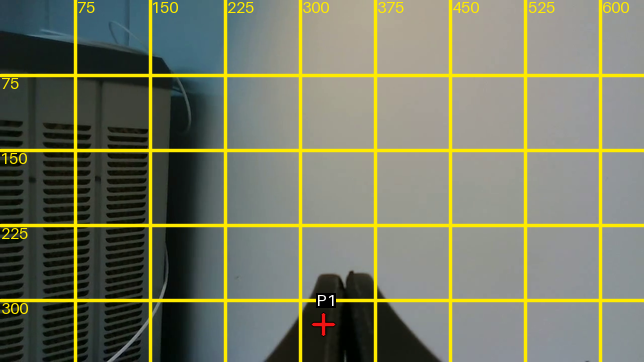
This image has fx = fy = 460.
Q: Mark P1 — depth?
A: Mark P1 sits about 88 millimetres away.
